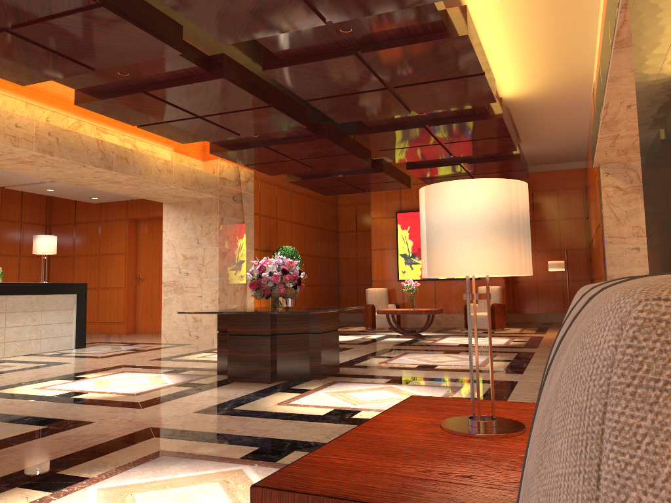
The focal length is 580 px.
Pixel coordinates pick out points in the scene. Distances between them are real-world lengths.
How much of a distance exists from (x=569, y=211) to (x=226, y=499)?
46.6 feet

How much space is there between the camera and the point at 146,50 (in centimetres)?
560

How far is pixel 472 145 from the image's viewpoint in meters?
9.59

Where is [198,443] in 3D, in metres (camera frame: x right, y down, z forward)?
(-0.87, 1.37, 3.70)

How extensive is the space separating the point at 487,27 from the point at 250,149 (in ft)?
13.9

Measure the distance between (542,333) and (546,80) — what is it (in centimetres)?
517

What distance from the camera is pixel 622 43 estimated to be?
4306 mm

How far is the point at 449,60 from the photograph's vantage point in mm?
5973

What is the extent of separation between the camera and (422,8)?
505 cm

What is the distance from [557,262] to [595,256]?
28.7 inches

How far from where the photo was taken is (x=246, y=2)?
4695 millimetres

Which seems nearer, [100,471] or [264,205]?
[100,471]

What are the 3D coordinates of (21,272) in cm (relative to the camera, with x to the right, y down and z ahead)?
(-741, 103, 1369)

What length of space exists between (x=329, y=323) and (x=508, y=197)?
499cm

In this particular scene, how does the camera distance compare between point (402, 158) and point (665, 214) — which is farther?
point (402, 158)

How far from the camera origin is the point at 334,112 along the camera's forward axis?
25.1ft

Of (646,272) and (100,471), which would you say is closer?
(100,471)

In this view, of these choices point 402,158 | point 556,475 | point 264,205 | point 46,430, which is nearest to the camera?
point 556,475

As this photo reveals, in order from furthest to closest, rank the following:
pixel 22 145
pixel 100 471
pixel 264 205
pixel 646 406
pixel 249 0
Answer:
pixel 264 205 > pixel 22 145 > pixel 249 0 > pixel 100 471 > pixel 646 406

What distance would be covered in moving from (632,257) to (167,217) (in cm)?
825

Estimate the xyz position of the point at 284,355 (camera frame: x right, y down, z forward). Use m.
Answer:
(-0.55, 1.36, 6.18)

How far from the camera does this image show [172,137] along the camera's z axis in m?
8.78

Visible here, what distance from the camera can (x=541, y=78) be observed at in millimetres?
9080
